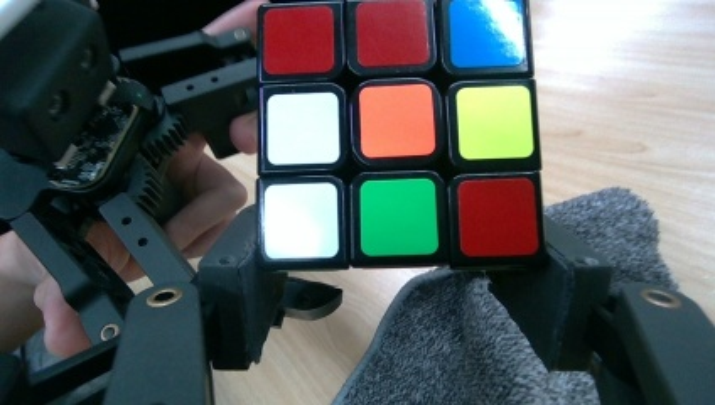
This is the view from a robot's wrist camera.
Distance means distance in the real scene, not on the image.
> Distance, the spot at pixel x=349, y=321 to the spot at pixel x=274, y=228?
About 6.7 inches.
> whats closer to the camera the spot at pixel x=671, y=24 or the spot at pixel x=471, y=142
the spot at pixel x=471, y=142
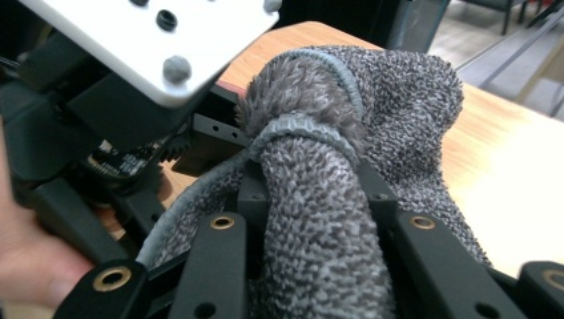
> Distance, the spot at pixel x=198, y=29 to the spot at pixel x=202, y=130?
About 2.6 inches.
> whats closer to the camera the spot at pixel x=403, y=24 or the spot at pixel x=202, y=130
the spot at pixel x=202, y=130
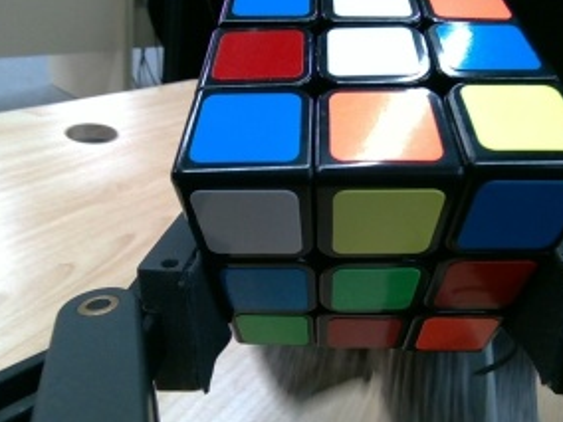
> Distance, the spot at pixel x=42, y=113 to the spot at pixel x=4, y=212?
About 7.6 inches.
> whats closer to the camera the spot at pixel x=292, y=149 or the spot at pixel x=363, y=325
the spot at pixel x=292, y=149
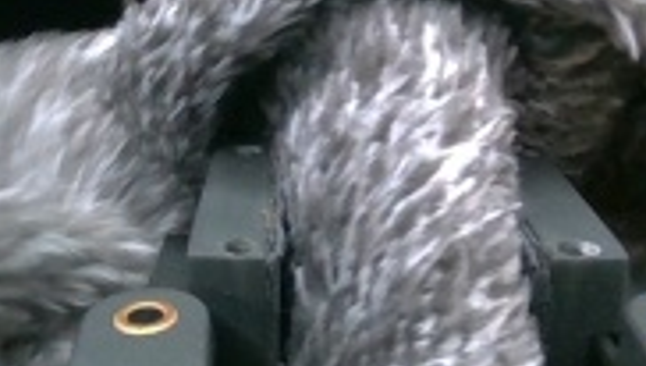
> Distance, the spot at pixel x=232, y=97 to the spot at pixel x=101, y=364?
About 1.6 inches.
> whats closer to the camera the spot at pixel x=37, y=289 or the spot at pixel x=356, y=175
the spot at pixel x=356, y=175
